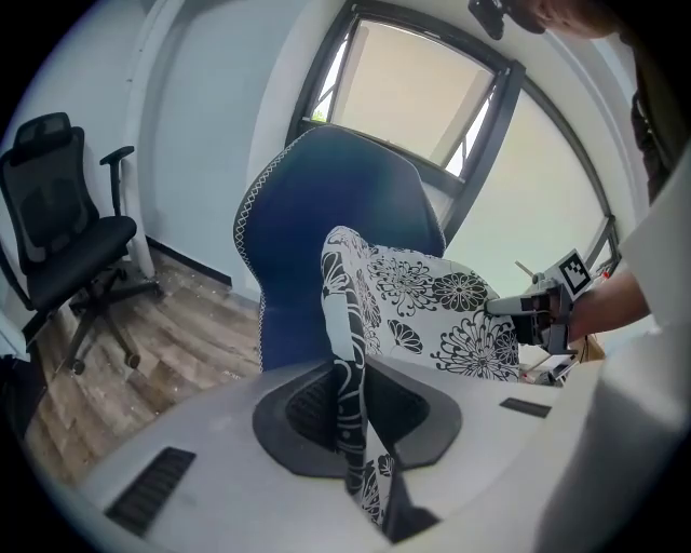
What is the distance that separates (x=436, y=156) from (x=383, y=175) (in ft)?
2.913

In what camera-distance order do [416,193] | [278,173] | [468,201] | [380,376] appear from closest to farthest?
1. [380,376]
2. [278,173]
3. [416,193]
4. [468,201]

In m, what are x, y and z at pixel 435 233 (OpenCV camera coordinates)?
(0.193, -0.090, 0.323)

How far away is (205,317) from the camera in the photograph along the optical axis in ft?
1.935

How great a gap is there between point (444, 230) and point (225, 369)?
1149 mm

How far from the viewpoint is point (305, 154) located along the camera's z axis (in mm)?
214

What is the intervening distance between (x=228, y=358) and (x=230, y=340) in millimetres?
76

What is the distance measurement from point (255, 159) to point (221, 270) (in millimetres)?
559

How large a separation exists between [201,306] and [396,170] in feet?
3.030

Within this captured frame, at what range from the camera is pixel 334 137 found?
0.747 ft

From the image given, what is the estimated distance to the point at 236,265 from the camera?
68.5 centimetres

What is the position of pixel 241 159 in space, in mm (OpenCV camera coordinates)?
(-376, -415, 449)

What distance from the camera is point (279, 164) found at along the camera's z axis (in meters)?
0.200

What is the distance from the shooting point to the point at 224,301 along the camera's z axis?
68.2cm

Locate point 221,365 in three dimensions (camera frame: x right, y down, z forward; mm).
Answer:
(-479, 347, 487)

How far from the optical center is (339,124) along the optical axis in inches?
30.41

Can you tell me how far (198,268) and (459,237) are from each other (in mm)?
1505

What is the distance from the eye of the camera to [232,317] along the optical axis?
2.125 ft

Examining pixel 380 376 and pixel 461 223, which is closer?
pixel 380 376

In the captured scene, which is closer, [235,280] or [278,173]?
[278,173]

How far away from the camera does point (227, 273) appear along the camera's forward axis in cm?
71.8

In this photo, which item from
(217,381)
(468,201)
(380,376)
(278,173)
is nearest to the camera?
(380,376)

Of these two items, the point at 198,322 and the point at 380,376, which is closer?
the point at 380,376
